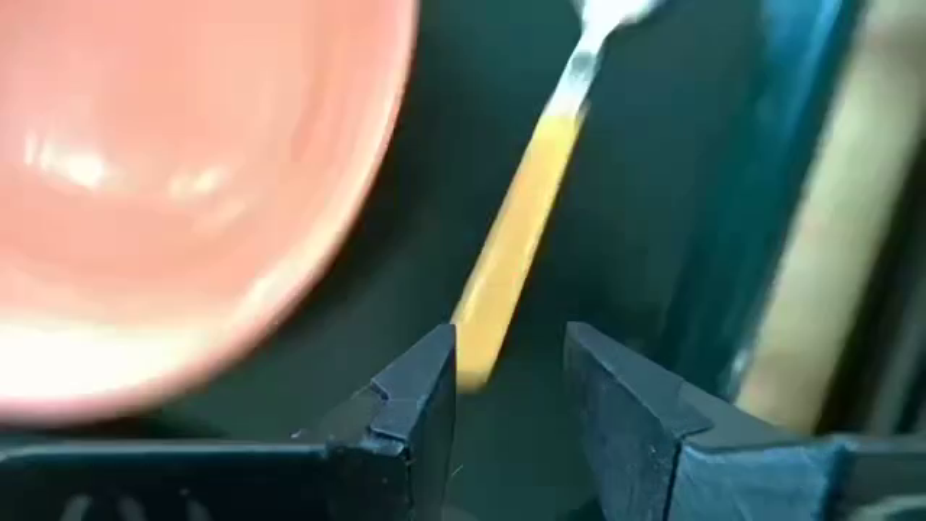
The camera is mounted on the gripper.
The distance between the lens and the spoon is 16.4 cm.
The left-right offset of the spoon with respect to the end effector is 0.4 cm to the left.
